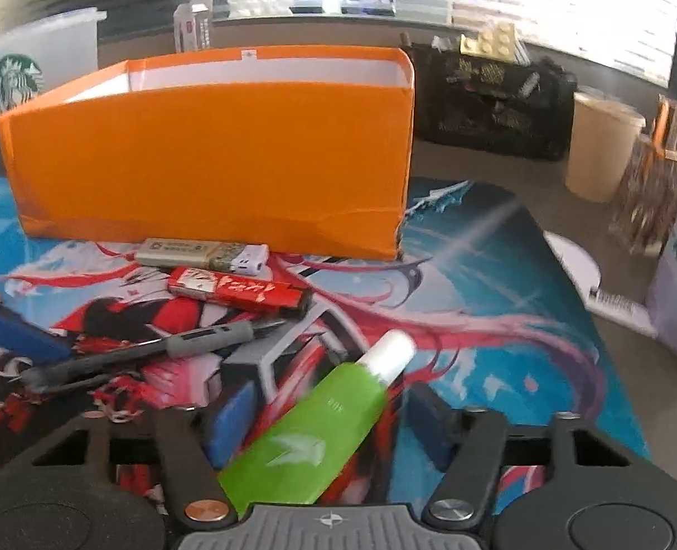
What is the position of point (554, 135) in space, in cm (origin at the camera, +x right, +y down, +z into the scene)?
(24.3, -15.8, 40.5)

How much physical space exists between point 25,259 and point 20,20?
627mm

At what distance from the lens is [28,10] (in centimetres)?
47.2

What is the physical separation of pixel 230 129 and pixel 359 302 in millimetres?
112

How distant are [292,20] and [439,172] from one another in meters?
0.298

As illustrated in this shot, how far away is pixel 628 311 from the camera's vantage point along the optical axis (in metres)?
0.215

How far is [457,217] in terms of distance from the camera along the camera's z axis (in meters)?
0.294

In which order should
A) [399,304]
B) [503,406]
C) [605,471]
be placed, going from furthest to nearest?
[399,304]
[503,406]
[605,471]

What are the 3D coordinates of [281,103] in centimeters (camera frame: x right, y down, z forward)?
(-2.7, -8.4, 19.1)

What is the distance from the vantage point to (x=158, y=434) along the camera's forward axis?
0.078 m

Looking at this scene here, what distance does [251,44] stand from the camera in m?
0.493

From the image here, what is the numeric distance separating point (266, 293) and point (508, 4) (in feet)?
1.580

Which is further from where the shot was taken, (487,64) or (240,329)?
(487,64)

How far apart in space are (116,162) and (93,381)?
5.09 inches

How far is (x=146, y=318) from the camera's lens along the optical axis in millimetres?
201

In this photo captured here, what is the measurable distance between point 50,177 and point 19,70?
0.660 feet

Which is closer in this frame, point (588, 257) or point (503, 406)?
point (503, 406)

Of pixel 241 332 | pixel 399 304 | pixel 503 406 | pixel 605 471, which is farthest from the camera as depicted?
pixel 399 304

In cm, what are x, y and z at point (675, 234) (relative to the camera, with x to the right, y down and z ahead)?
(21.0, -2.8, 19.6)

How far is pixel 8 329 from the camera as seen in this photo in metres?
0.141

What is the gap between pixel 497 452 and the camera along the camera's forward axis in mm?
73

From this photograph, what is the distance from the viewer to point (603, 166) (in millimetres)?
320

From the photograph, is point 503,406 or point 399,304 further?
point 399,304
